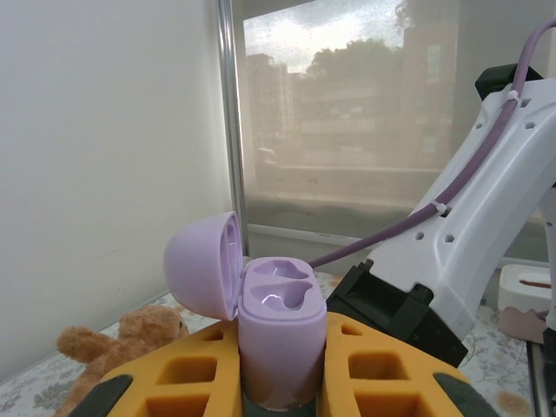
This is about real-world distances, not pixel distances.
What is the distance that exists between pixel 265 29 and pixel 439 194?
0.852 metres

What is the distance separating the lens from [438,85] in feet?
2.434

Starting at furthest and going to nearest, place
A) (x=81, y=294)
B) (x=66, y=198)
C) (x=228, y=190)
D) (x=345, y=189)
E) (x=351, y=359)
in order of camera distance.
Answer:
(x=228, y=190) → (x=345, y=189) → (x=81, y=294) → (x=66, y=198) → (x=351, y=359)

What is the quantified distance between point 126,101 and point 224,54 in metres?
0.329

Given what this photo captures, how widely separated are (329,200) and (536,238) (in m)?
0.472

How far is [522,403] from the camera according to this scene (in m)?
0.453

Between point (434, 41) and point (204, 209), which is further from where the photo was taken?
point (204, 209)

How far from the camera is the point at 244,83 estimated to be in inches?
39.45

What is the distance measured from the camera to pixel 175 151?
871mm

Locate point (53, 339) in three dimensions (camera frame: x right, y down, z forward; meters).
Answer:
(-0.434, 0.257, 0.665)

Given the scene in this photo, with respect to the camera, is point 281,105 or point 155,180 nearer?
point 155,180

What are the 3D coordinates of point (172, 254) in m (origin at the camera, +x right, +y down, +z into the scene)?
(-0.023, 0.010, 0.077)

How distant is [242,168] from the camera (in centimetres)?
102.4

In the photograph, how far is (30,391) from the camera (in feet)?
1.745

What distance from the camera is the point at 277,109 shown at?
96.2cm

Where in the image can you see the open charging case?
[276, 304]

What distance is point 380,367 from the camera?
0.230ft
